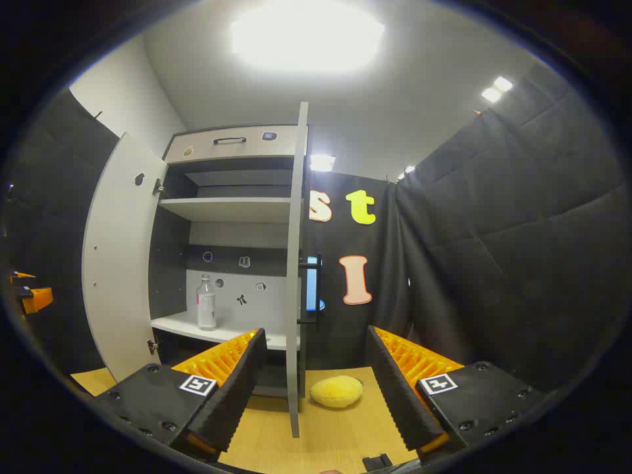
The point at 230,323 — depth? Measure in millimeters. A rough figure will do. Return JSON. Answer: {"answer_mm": 684}
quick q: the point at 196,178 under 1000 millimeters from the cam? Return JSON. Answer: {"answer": true}
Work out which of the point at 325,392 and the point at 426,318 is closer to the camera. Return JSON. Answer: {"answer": "point at 325,392"}
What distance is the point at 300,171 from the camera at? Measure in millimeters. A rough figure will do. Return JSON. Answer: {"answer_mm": 343}
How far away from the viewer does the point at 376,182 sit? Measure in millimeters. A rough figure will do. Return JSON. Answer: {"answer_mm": 1378}
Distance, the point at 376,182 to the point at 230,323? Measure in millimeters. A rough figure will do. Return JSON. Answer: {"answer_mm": 1300}
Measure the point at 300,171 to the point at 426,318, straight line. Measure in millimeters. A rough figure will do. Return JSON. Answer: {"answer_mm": 982}
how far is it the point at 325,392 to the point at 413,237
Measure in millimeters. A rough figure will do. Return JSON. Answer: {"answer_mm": 976}
